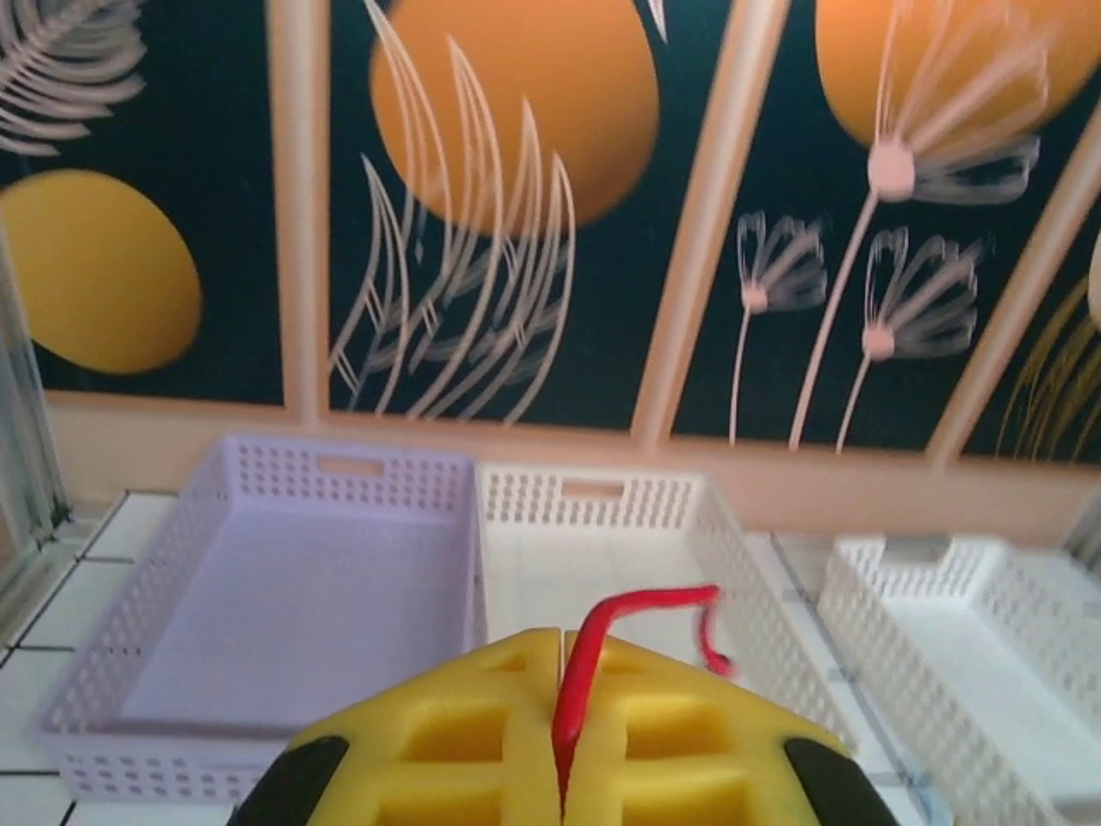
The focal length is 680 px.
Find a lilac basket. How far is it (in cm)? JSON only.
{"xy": [307, 577], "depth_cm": 62.3}
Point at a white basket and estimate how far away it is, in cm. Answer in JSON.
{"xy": [972, 644], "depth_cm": 67.6}
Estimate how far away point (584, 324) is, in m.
0.651
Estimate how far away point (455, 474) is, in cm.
69.3
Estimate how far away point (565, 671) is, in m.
0.077
